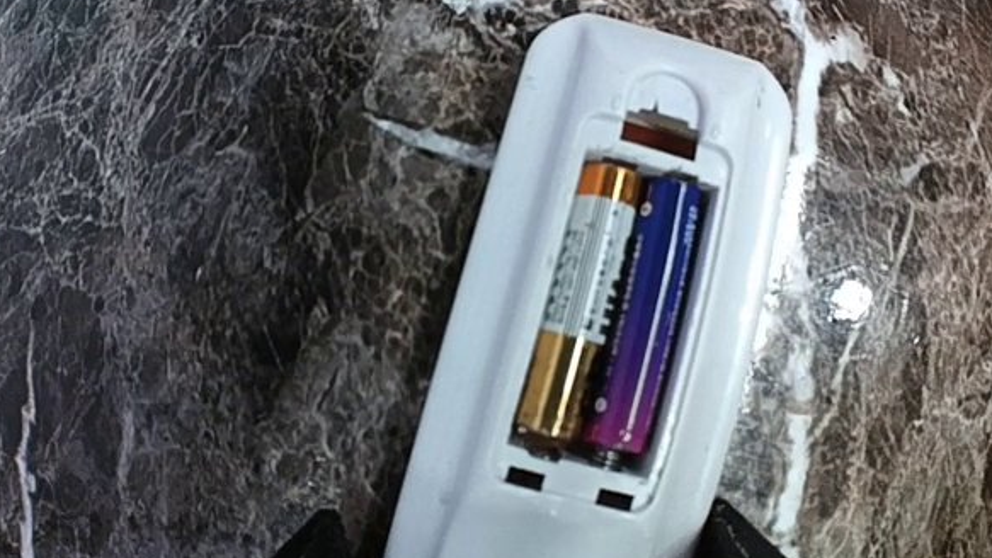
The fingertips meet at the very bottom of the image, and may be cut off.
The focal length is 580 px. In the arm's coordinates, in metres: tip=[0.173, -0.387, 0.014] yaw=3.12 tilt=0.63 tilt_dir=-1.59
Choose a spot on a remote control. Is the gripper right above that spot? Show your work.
Remote control: at (465, 398)
Where the gripper would land: (524, 538)
Error right in the picture ≈ -0.009 m
Error up in the picture ≈ 0.027 m
Picture right, in the arm's axes = (cos(yaw), sin(yaw)) = (cos(3.12), sin(3.12)) = (-1.000, 0.022)
Picture up, in the arm's axes = (-sin(yaw), cos(yaw)) = (-0.022, -1.000)
Move = error right · picture right + error up · picture up = -0.009 · (-1.000, 0.022) + 0.027 · (-0.022, -1.000) = (0.008, -0.027) m
Target = tip + move = (0.173, -0.387) + (0.008, -0.027) = (0.181, -0.414) m
Distance to move = √(0.008² + (-0.027)²) = 0.028 m
Lined up (within 0.02 m)? 0.028 ≥ 0.02, so no
